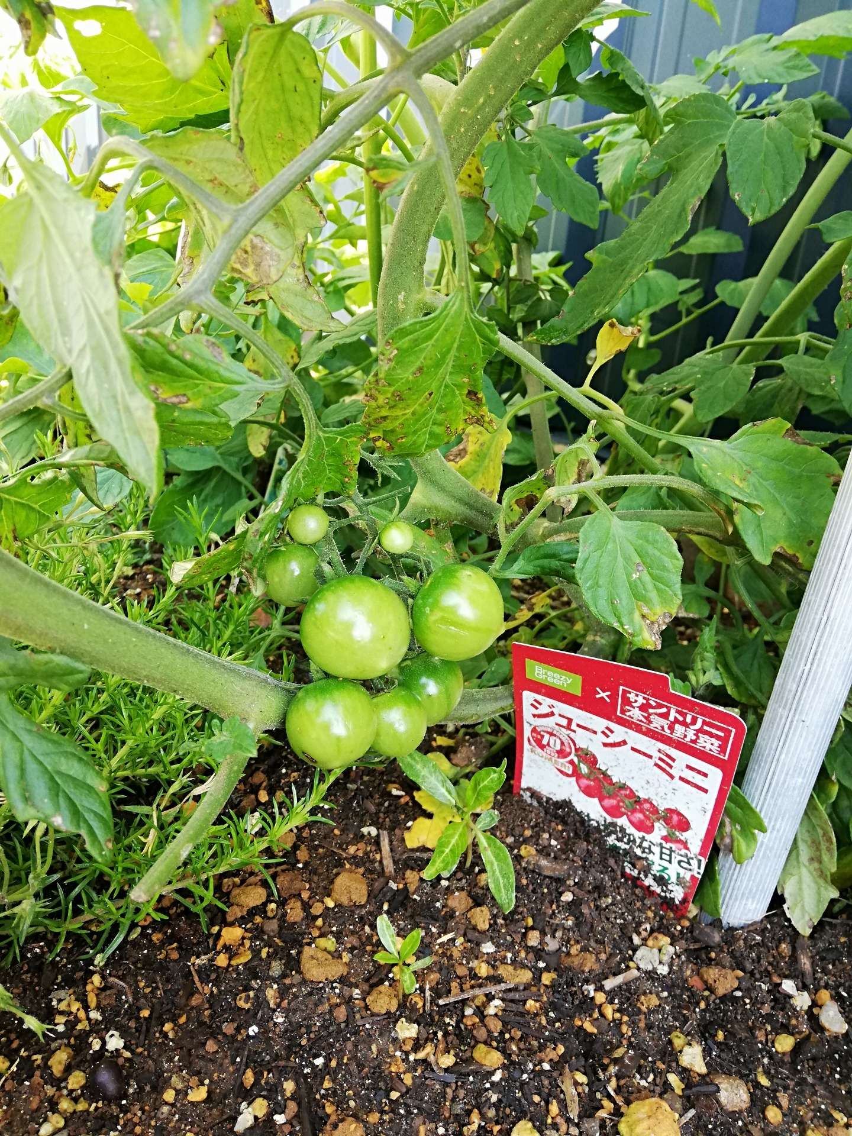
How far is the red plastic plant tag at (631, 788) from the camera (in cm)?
31.0
